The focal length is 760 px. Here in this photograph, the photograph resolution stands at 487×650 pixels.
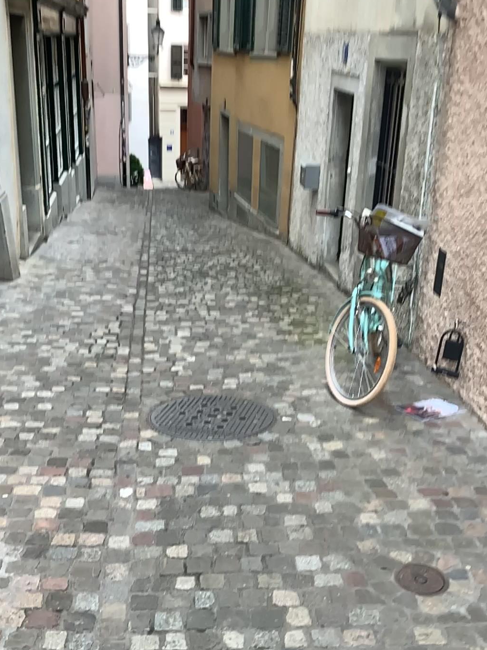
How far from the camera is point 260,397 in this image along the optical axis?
4.44 m

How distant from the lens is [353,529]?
3.05m

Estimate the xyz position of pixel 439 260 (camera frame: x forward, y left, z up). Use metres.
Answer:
(4.84, -1.23, 0.40)

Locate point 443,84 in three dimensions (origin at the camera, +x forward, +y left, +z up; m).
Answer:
(4.95, -1.28, 1.54)

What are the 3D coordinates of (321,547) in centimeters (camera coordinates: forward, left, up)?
(292, -30, -85)

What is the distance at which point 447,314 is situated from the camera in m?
4.70

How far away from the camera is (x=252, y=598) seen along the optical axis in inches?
102

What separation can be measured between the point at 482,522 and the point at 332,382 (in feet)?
4.95

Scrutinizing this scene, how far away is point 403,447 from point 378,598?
125 centimetres

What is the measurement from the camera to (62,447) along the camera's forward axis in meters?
3.69

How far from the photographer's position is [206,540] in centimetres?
296

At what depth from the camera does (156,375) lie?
4704 millimetres

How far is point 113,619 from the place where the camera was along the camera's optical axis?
246cm

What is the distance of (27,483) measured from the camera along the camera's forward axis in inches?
130

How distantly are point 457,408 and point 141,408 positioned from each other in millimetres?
1754
